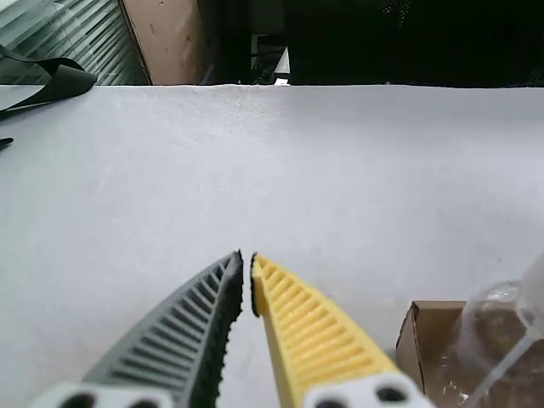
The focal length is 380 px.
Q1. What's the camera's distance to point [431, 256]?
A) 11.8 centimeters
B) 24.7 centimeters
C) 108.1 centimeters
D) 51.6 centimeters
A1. B) 24.7 centimeters

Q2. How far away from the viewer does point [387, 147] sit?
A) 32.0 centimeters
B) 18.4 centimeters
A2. A) 32.0 centimeters

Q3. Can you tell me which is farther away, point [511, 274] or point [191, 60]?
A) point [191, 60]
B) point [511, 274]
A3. A) point [191, 60]

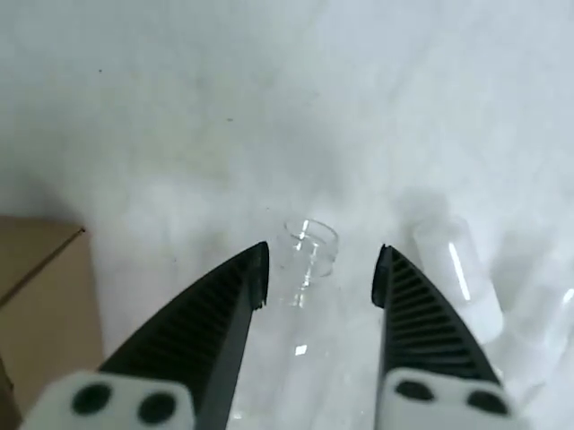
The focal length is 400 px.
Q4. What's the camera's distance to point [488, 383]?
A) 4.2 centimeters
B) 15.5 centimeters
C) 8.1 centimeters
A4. C) 8.1 centimeters

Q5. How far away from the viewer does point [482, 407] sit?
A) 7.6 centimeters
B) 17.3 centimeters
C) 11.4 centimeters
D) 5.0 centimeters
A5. A) 7.6 centimeters

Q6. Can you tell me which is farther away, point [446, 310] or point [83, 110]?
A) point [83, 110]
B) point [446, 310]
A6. A) point [83, 110]

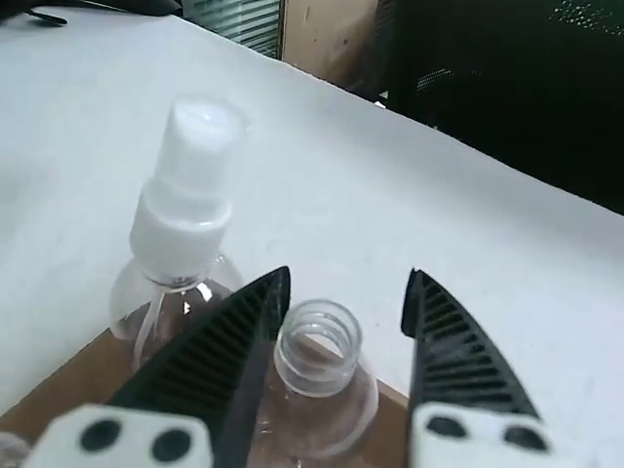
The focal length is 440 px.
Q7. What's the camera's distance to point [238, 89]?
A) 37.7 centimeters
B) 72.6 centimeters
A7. A) 37.7 centimeters

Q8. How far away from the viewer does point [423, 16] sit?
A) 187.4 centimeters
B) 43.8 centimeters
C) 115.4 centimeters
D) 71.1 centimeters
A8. B) 43.8 centimeters

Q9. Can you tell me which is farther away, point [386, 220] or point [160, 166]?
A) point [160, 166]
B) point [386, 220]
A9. B) point [386, 220]

